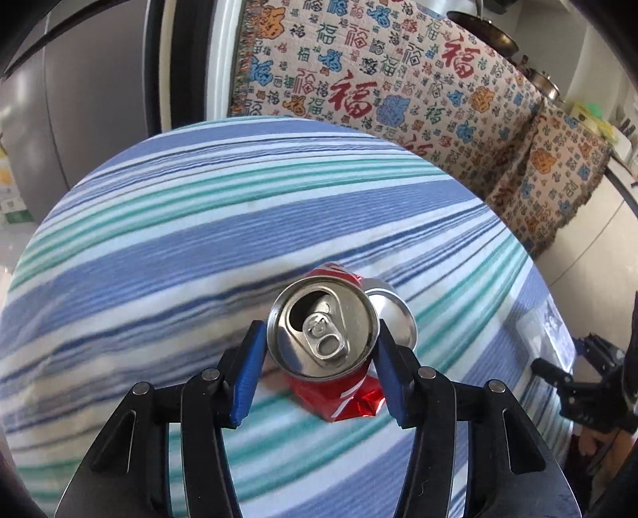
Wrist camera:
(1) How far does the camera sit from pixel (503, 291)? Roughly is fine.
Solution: 21cm
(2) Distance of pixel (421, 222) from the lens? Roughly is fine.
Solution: 24cm
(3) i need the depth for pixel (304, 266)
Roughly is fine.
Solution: 17cm
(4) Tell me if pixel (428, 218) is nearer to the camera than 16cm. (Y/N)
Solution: N
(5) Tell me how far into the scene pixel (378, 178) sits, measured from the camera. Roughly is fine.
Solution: 28cm
